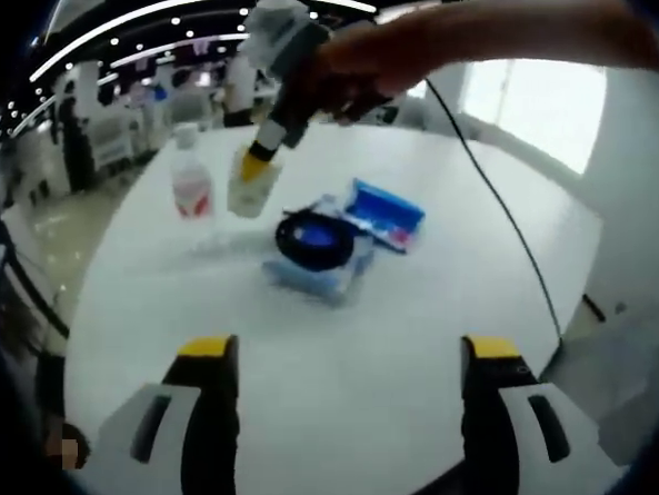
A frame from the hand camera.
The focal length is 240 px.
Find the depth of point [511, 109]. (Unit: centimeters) 161.2 centimeters
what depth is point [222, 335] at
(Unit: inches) 8.6 inches
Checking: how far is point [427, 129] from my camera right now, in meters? 1.322 meters
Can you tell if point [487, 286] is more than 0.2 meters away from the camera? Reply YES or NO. YES
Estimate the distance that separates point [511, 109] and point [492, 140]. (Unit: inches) 18.0 inches
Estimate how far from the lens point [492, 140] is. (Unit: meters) 1.964 meters
